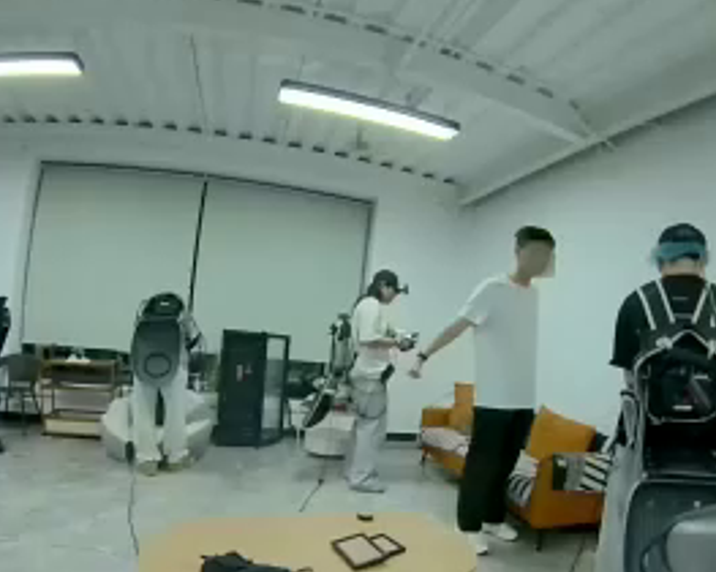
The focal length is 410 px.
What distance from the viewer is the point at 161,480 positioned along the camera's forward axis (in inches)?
90.77

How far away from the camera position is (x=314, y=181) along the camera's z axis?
13.393ft

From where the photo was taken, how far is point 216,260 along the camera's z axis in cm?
393.6

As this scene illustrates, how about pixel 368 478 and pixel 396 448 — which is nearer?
pixel 368 478

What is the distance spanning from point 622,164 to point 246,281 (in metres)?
3.296

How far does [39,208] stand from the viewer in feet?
11.434

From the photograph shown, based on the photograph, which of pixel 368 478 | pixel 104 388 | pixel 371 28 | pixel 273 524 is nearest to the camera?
pixel 273 524

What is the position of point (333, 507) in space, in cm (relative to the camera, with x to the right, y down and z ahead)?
(-16.5, 129.1, 217.2)

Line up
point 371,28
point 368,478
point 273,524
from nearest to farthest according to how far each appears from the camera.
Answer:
point 273,524, point 371,28, point 368,478

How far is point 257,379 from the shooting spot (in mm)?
3456

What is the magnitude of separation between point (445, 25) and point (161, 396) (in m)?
2.796

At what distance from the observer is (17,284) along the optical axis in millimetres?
3277

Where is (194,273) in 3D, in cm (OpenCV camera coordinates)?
(-153.9, -15.3, 386.2)

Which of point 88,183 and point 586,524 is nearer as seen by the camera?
point 586,524

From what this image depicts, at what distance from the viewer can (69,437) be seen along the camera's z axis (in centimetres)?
287.0

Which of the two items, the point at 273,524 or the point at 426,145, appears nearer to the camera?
the point at 273,524

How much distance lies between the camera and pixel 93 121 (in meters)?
3.479

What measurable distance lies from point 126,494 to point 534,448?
256.5 cm

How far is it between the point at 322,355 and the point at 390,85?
252.2 centimetres

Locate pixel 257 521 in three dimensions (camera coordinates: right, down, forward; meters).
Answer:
(-0.321, 0.694, 1.088)

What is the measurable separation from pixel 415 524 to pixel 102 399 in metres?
3.079

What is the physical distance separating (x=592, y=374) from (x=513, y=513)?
3.542ft

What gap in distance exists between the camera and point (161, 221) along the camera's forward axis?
382.4 centimetres
